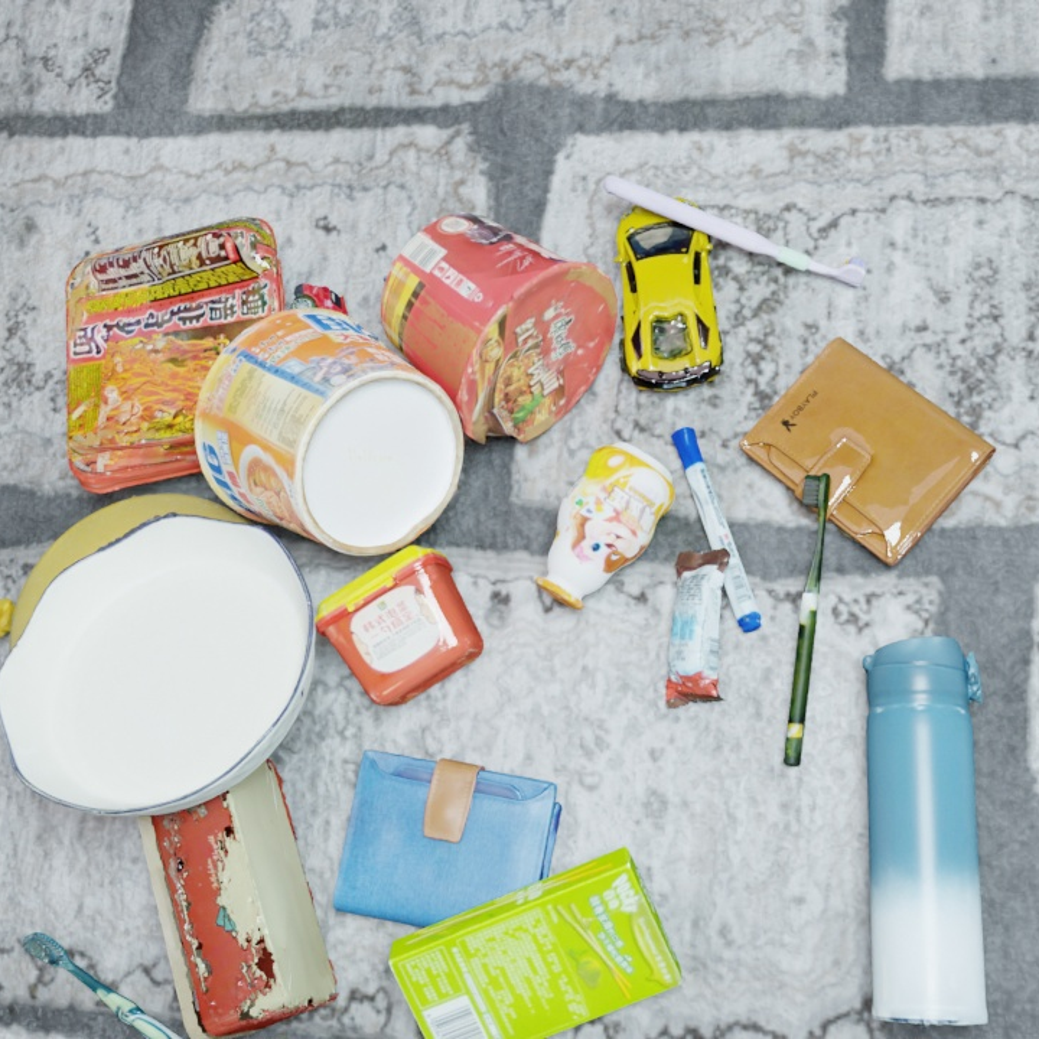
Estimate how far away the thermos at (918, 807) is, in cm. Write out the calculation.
Edges: (921, 636), (931, 1026)
Actual size across the view ≈ 22.7 cm
Apparent size = √((931 − 921)² + (1026 − 636)²) = 390 px
Focal length ≈ 1320 px
Distance from the camera = focal length × actual size / apparent size = 1320 × 22.7 / 390 = 76.8 cm
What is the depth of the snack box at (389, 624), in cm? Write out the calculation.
Edges: (329, 641), (450, 564)
Actual size across the view ≈ 9.4 cm
Apparent size = √((450 − 329)² + (641 − 564)²) = 143 px
Distance from the camera = focal length × actual size / apparent size = 1320 × 9.4 / 143 = 86.8 cm
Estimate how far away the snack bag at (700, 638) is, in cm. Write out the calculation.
Edges: (700, 552), (692, 701)
Actual size across the view ≈ 9.6 cm
Apparent size = √((700 − 692)² + (701 − 552)²) = 149 px
Distance from the camera = focal length × actual size / apparent size = 1320 × 9.6 / 149 = 85.0 cm
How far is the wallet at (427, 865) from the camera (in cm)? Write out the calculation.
Edges: (347, 828), (550, 864)
Actual size across the view ≈ 13.0 cm
Apparent size = √((550 − 347)² + (864 − 828)²) = 206 px
Distance from the camera = focal length × actual size / apparent size = 1320 × 13.0 / 206 = 83.3 cm
